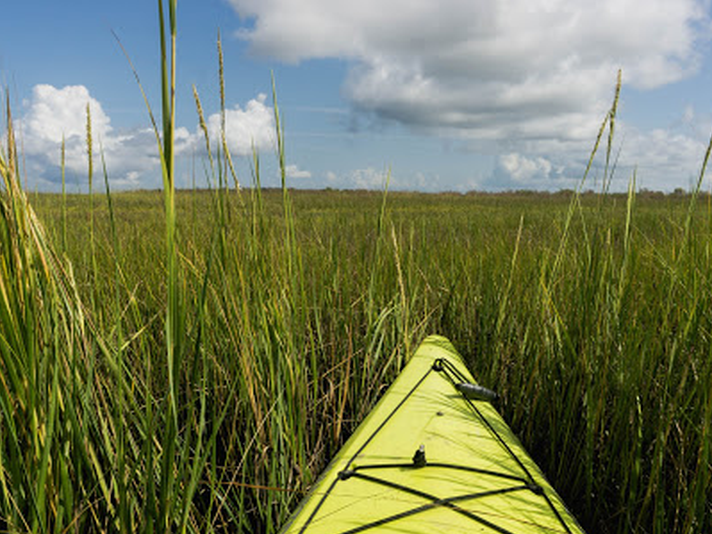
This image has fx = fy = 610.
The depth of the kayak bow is 94.3 centimeters.
